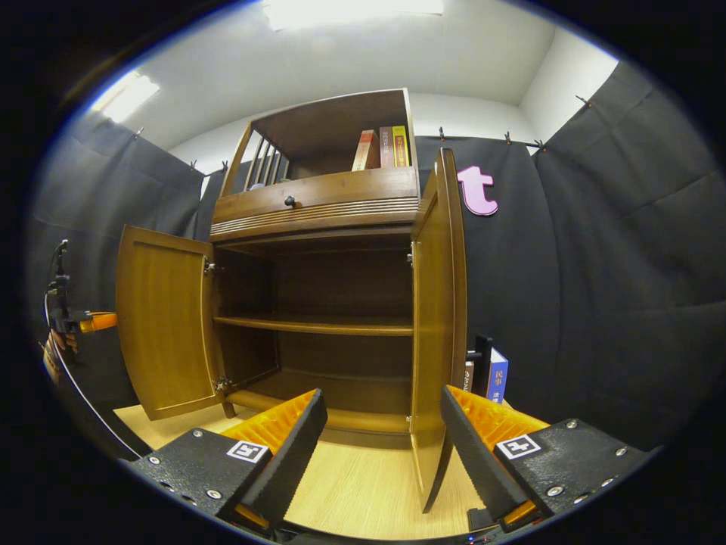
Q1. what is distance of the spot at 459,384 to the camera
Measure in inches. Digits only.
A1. 6.3

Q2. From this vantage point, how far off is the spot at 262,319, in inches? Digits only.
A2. 23.8

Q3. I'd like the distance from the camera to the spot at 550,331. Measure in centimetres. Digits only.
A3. 79.1

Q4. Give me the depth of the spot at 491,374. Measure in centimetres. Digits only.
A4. 46.2

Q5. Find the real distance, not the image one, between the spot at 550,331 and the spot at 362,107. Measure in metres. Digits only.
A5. 1.277

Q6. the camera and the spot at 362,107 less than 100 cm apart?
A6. Yes

